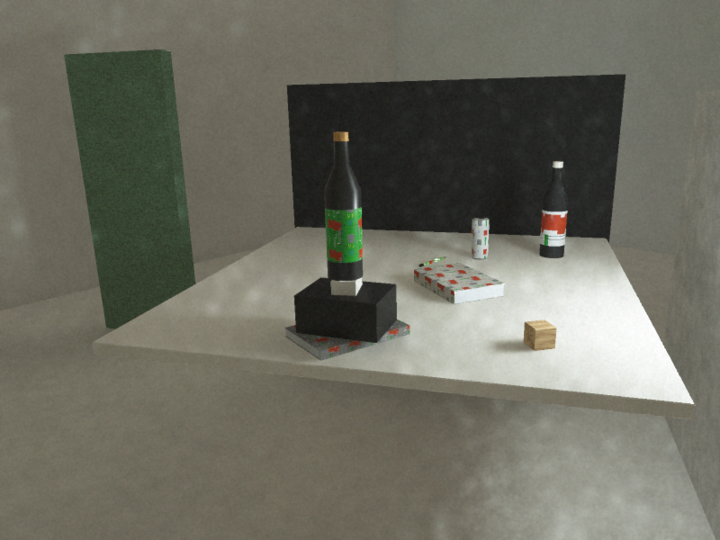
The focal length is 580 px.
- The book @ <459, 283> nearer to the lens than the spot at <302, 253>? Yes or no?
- Yes
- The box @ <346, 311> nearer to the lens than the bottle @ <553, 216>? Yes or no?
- Yes
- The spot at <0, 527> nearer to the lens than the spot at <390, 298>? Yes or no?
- No
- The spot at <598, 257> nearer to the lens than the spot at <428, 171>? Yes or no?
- Yes
